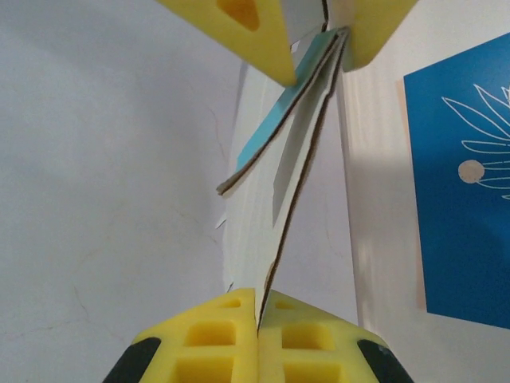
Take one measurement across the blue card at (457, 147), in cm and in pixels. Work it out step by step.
True size ≈ 41.7 cm
Edge pixels: (457, 55), (457, 317)
Size in pixels = 317 - 55 = 262 px
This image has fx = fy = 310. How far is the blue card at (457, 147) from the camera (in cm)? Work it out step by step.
Distance from the camera = focal length * true size / size in pixels = 310 * 41.7 / 262 = 49.3 cm
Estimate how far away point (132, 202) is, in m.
0.388
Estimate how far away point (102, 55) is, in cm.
38.5
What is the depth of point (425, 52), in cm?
53.5
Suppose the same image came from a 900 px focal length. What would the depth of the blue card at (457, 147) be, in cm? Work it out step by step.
Distance from the camera = focal length * true size / size in pixels = 900 * 41.7 / 262 = 143.2 cm
